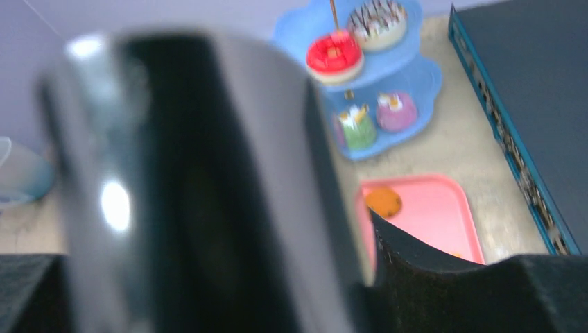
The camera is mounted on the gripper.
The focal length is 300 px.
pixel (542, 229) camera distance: 30.8 cm
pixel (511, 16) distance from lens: 42.0 cm
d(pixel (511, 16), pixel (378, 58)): 23.3 cm
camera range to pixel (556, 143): 31.4 cm
